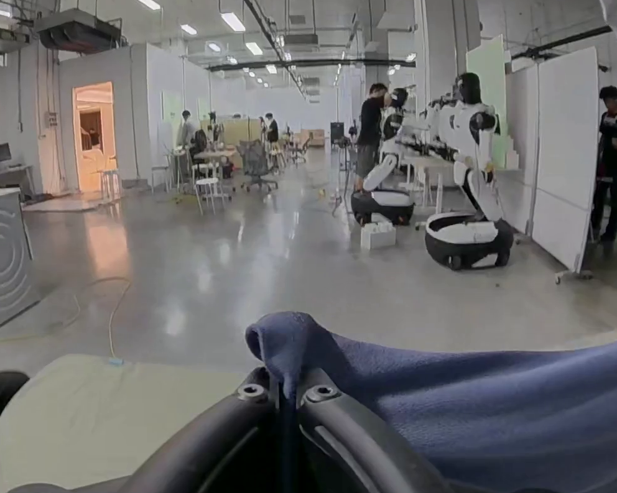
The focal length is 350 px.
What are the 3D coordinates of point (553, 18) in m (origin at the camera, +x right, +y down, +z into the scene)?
(4.977, -4.337, 4.922)

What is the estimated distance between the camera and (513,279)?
7.921 feet

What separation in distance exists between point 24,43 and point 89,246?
4.92 m

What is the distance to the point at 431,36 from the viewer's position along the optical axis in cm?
471.0

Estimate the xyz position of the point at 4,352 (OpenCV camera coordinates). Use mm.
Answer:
(-1686, 646, 1451)

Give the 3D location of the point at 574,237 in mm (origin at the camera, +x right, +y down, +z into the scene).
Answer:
(2090, -22, 2292)

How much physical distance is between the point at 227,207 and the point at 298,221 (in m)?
1.25

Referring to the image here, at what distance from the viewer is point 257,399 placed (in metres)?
0.09

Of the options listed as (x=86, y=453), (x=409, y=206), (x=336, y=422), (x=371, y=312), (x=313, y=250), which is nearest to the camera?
(x=336, y=422)

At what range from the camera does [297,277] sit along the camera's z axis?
2.70m

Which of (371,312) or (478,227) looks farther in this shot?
(478,227)

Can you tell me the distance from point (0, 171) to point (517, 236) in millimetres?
7995

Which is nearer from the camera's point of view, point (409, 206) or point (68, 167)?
point (409, 206)

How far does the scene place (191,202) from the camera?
16.787 feet

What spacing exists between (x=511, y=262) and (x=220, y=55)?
6.50 m

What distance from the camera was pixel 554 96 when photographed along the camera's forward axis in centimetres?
239.9

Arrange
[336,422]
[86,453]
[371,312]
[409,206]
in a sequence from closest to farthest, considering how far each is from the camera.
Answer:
[336,422], [86,453], [371,312], [409,206]

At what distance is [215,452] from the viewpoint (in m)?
0.07

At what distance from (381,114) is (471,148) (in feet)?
4.98

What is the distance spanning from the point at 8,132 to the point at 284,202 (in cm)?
569.2

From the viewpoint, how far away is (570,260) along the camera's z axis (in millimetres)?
2346

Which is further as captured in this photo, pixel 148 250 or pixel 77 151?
pixel 77 151

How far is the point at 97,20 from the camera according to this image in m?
4.67
